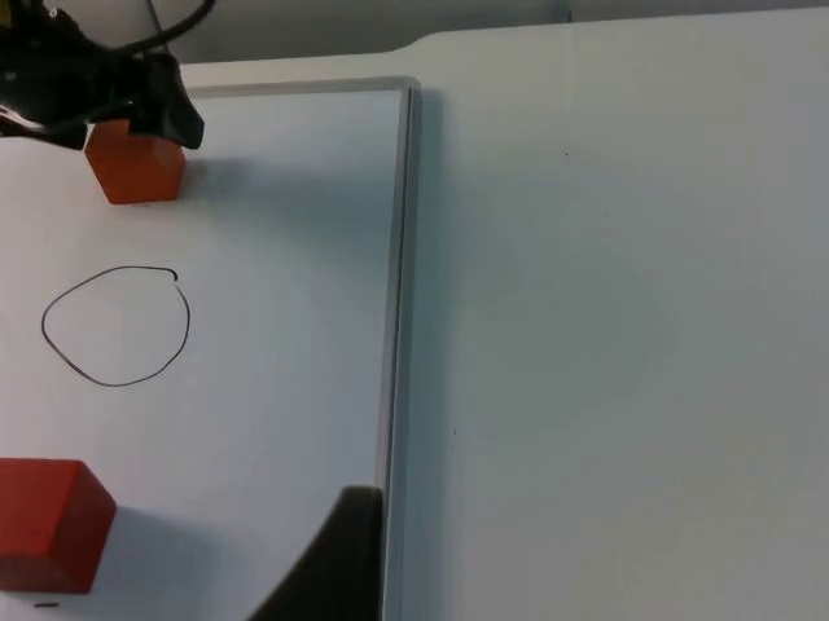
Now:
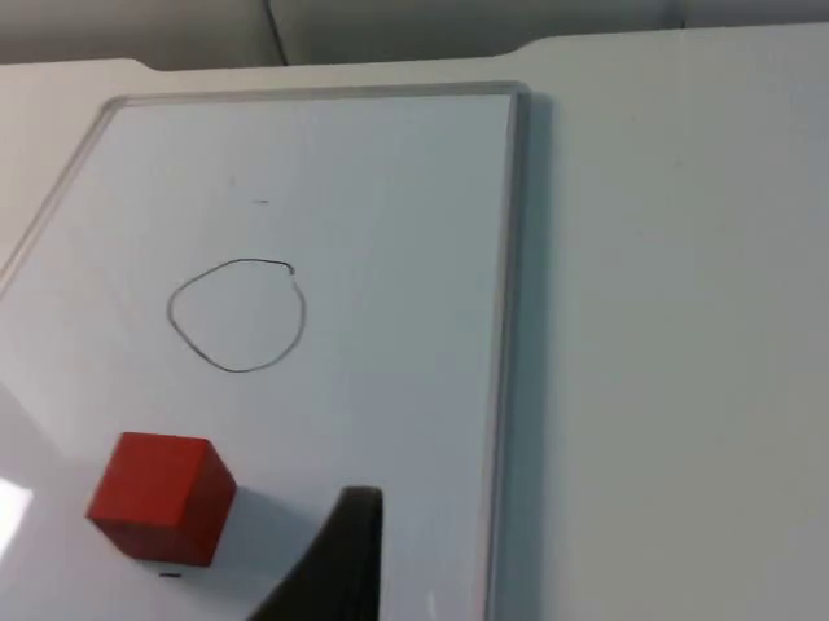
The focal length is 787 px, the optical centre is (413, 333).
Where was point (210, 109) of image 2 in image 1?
hidden
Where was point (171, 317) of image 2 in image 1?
[45, 332]
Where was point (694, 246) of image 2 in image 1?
[582, 239]
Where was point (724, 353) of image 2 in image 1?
[611, 344]
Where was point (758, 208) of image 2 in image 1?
[641, 200]
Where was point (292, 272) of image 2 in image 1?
[176, 278]
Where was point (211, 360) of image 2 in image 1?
[90, 374]
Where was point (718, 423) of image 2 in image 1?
[606, 413]
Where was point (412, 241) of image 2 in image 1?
[303, 242]
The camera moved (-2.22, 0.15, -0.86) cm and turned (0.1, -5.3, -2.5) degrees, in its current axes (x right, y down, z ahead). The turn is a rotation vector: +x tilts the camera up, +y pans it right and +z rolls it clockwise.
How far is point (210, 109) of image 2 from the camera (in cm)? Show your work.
In image 1: hidden, so can't triangulate
Depth by eye ≈ 70.9 cm
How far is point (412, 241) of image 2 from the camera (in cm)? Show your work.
In image 1: (303, 242)
Lens distortion: small
With the camera's turn undone = (303, 242) rotated by (-0.1, 5.3, 2.5) degrees = (380, 241)
Parallax in x = 380 − 412 = -32 px
Pixels from centre = 380 − 413 = -33 px
Depth = (focal length × move right − pixels from centre × move ahead) ÷ parallax = (787 × (-2.22) − (-33) × (-0.86)) ÷ (-32) = (-1747.14 − 28.38) ÷ (-32) = -1775.52 ÷ (-32) = 55.5 cm
